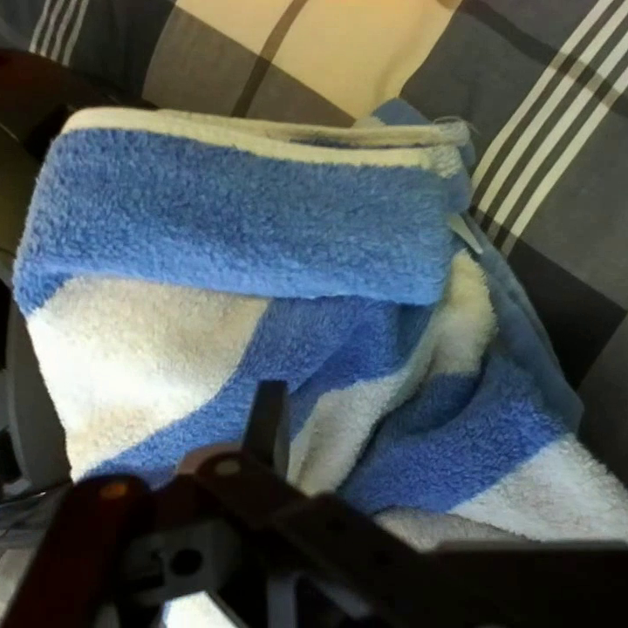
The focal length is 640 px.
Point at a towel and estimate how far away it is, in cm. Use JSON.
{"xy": [252, 251], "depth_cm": 20.8}
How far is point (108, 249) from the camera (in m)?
0.211
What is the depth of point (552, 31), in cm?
31.1
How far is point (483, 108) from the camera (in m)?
0.319
